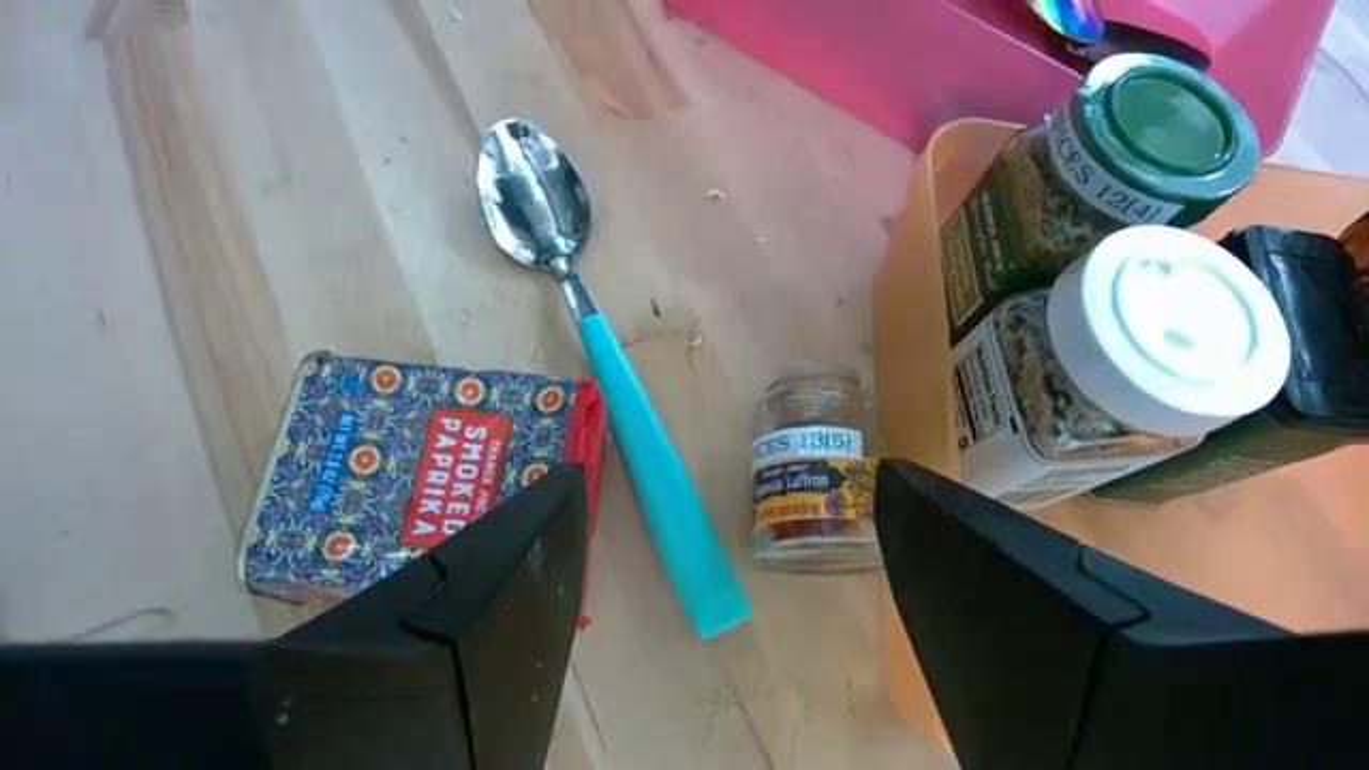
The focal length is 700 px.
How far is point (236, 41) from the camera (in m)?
0.285
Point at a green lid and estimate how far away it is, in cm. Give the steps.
Pixel: (1162, 125)
Edge pixels: (1093, 68), (1237, 190)
Size in pixels = sqrt((1237 - 1093)**2 + (190 - 68)**2) = 189 px
Actual size ~ 4.3 cm
Distance = focal length * actual size / size in pixels = 700 * 4.3 / 189 = 15.9 cm
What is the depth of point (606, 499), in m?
0.226
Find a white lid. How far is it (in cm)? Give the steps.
Pixel: (1166, 319)
Edge pixels: (1100, 246), (1234, 418)
Size in pixels = sqrt((1234 - 1100)**2 + (418 - 246)**2) = 218 px
Actual size ~ 4.3 cm
Distance = focal length * actual size / size in pixels = 700 * 4.3 / 218 = 13.8 cm
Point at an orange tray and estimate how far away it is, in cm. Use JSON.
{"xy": [1314, 202], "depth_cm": 22.4}
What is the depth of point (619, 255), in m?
0.263
